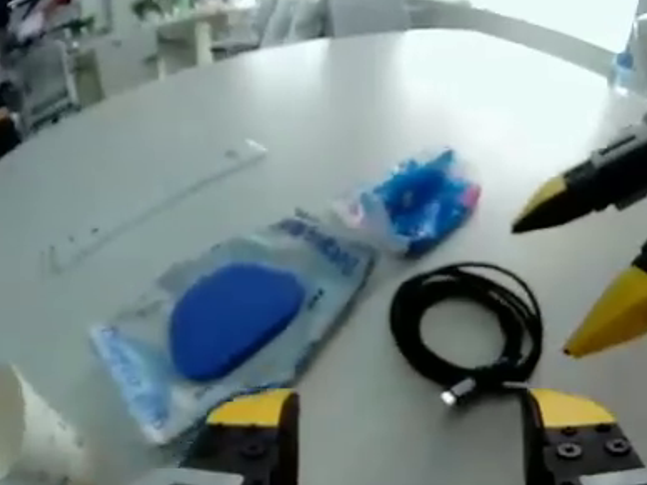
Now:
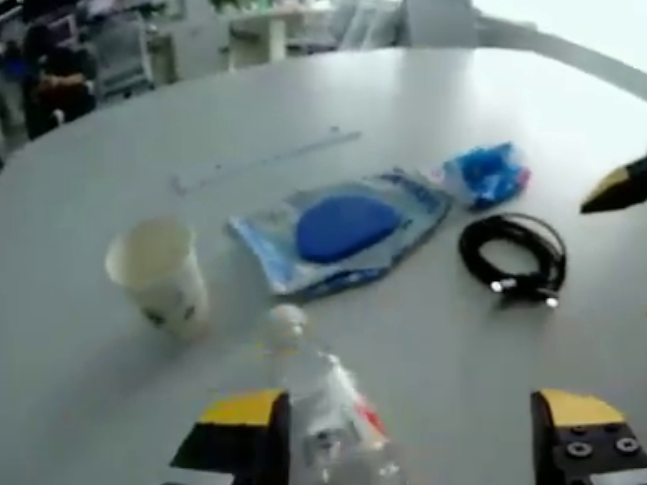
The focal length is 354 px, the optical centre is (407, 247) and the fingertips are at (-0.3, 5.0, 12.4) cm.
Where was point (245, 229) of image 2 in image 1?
[107, 341]
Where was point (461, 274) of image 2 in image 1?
[396, 366]
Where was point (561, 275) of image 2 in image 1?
[536, 349]
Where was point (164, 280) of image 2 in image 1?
[20, 460]
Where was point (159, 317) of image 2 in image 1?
[39, 476]
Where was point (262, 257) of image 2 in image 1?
[127, 388]
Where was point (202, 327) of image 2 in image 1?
out of view
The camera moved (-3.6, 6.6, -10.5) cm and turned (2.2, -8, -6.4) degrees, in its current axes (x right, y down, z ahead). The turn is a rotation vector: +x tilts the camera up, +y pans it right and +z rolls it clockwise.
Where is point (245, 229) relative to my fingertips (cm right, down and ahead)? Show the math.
Same point in image 1: (107, 341)
Lens distortion: too large to triangulate
Depth by eye ≈ 30.0 cm
Right of the camera ≈ -14.7 cm
Down from the camera ≈ -1.7 cm
From the fingertips = (right, down, depth) − fingertips = (-14.7, -1.7, 30.0) − (-0.3, 5.0, 12.4) = (-14.4, -6.7, 17.6) cm
Would closing now pinch that exact spot? no
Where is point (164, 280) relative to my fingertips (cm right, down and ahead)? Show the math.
Same point in image 1: (20, 460)
Lens distortion: too large to triangulate
Depth by eye ≈ 18.2 cm
Right of the camera ≈ -15.1 cm
Down from the camera ≈ 2.1 cm
From the fingertips = (right, down, depth) − fingertips = (-15.1, 2.1, 18.2) − (-0.3, 5.0, 12.4) = (-14.8, -2.9, 5.8) cm
Would closing now pinch that exact spot? no
